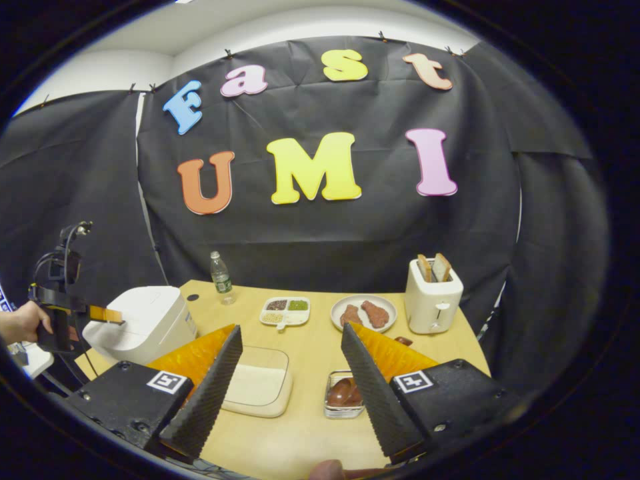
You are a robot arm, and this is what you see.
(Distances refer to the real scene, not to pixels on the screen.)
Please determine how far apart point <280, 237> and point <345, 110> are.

~67.3 centimetres

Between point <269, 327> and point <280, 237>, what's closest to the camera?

Point <269, 327>

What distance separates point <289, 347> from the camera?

~50.1 centimetres

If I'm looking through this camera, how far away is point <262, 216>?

~86.6 centimetres

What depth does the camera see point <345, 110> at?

~72.2 centimetres

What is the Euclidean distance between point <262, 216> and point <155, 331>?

~66.0 centimetres

